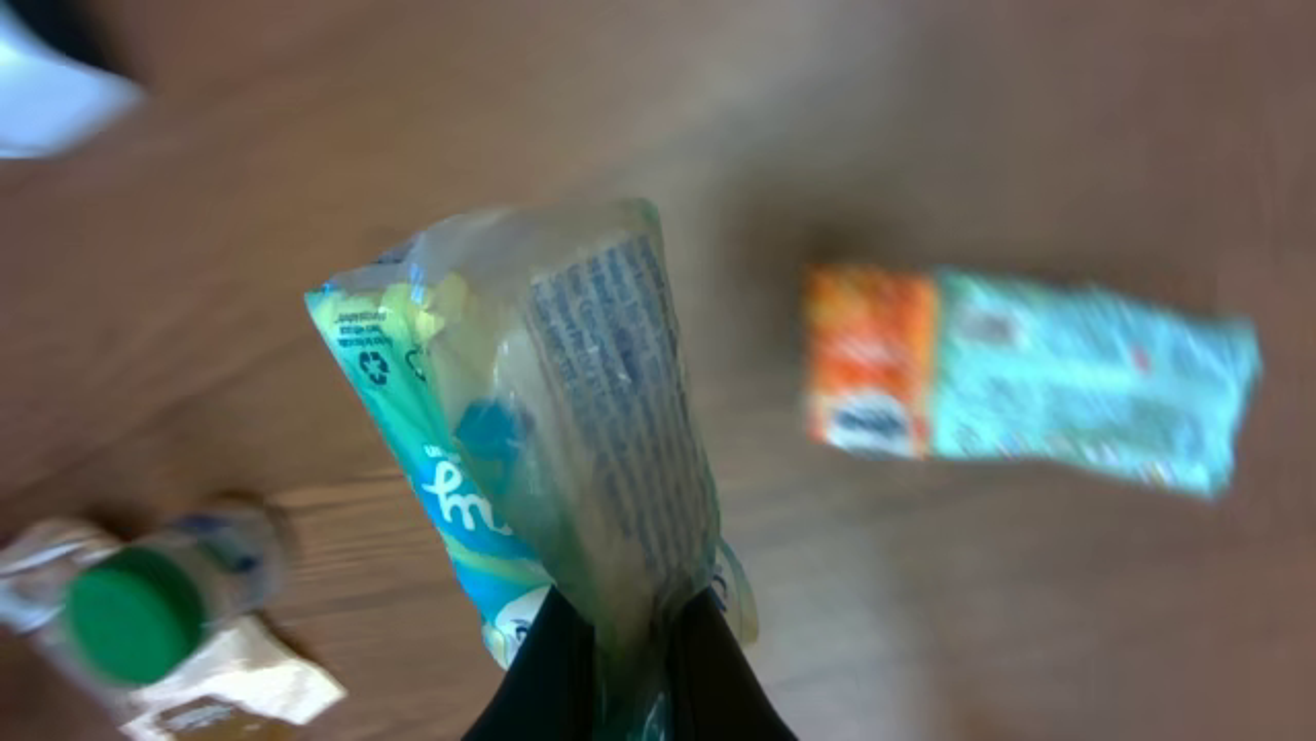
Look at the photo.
Q1. Is it true or false that the green lid lies on the side of the packet located at column 975, row 367 opposite the right?
A1. True

Q2. Which side of the green lid would I tap, left or right as seen in the image, to move it closer to the packet located at column 975, row 367?
A2. Left

